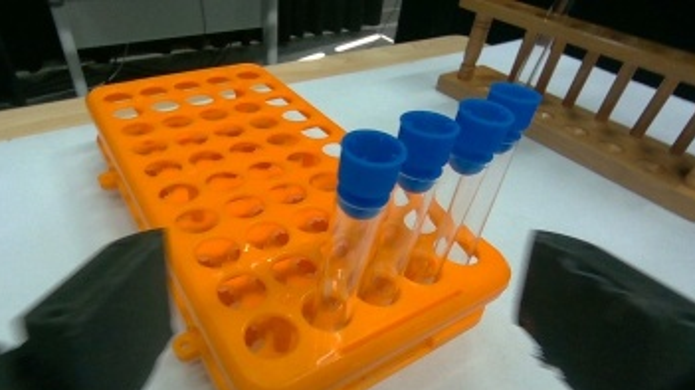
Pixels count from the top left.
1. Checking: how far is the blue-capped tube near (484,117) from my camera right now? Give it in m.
0.133
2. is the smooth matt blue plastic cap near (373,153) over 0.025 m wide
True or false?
False.
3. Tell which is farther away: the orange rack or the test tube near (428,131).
orange rack
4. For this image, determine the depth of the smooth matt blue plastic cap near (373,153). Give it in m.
0.112
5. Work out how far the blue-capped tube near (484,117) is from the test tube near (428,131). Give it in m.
0.024
